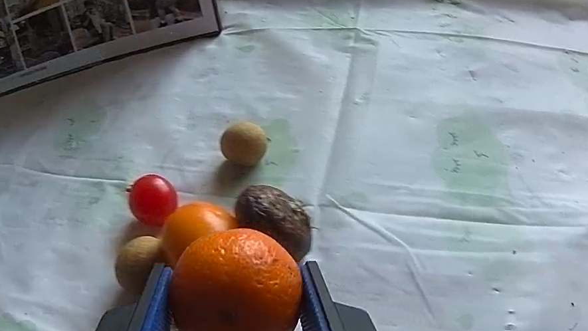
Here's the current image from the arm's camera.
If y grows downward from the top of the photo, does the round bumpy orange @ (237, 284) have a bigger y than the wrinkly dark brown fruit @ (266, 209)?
yes

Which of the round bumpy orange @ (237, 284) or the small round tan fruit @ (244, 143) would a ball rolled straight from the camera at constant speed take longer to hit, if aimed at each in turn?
the small round tan fruit

